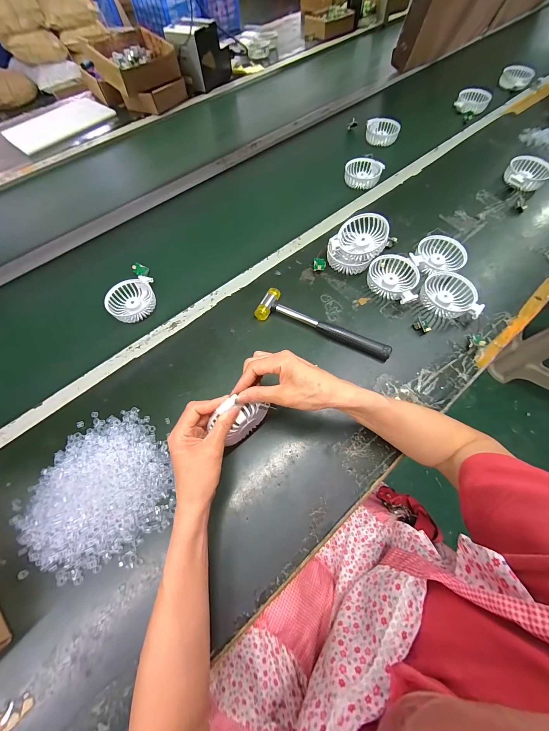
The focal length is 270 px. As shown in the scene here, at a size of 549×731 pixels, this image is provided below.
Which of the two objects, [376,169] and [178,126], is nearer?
[376,169]

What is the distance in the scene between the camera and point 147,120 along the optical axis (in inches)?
36.10

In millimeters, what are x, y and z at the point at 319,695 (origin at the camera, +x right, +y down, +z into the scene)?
(39, 283, 235)

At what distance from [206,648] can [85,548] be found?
187 millimetres

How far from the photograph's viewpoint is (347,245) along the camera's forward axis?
54.1 cm

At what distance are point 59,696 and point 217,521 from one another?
0.23 m

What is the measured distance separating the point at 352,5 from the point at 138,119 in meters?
1.01

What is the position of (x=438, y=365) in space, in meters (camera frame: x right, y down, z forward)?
(0.274, 0.000, 0.459)

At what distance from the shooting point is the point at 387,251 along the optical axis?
0.58 metres

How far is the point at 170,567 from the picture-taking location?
0.28m

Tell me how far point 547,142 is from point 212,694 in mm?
1344

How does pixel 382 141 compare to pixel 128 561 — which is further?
pixel 382 141

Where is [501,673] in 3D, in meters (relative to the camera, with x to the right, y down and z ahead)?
(0.138, 0.188, 0.167)

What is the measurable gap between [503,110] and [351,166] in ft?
1.73

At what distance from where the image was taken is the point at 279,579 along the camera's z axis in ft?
1.11

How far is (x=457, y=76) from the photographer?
1117 millimetres

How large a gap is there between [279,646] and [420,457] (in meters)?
0.30

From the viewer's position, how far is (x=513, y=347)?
111.7 cm

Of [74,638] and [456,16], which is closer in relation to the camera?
[74,638]

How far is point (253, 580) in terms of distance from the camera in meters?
0.34

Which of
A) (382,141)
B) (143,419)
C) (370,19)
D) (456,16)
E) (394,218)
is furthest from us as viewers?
(370,19)

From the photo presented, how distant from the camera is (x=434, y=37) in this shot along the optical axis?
0.89 meters

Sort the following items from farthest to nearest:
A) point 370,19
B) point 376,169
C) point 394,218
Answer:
1. point 370,19
2. point 376,169
3. point 394,218
